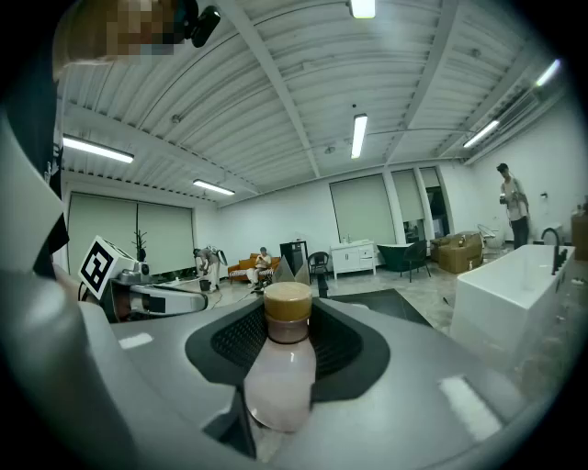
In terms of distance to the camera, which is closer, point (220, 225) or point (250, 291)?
point (250, 291)

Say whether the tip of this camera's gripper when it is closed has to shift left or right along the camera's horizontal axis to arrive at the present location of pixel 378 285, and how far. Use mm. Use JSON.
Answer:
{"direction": "right", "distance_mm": 1498}

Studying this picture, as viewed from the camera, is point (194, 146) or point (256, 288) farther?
point (256, 288)

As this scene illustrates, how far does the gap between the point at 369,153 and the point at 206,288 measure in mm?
5261

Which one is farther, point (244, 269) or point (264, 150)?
point (244, 269)

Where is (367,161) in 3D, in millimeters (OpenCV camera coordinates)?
(1824, -1787, 2995)

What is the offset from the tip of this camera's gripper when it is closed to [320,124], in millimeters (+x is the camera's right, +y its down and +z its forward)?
(402, -1726, 1695)

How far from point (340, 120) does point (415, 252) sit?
8.628ft

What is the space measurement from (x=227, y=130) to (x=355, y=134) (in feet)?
6.118

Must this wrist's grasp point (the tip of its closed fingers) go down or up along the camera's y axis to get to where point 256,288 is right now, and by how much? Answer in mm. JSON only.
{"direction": "down", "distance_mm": 1168}

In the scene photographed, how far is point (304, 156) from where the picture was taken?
2693 mm

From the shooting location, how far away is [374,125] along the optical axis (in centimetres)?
181.3

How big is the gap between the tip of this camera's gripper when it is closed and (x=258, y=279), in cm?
361.1

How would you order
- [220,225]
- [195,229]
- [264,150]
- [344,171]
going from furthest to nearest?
1. [220,225]
2. [195,229]
3. [344,171]
4. [264,150]

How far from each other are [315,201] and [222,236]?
3.324m

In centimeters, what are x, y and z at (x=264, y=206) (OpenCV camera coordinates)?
(-91.4, -81.2, 409.6)

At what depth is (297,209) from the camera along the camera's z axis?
12.533 feet

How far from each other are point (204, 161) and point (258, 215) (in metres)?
2.229

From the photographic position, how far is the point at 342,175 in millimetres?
3485

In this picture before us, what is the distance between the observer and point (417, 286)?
1712mm

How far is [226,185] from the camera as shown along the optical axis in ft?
11.331

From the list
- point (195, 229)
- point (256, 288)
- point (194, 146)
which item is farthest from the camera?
point (195, 229)

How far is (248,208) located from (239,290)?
2.453 m

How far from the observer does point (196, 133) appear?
1.478 meters

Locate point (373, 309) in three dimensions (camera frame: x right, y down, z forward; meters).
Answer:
(0.337, 0.329, 0.503)

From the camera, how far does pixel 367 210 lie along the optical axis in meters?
3.352

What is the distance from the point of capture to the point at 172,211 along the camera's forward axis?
3.148 m
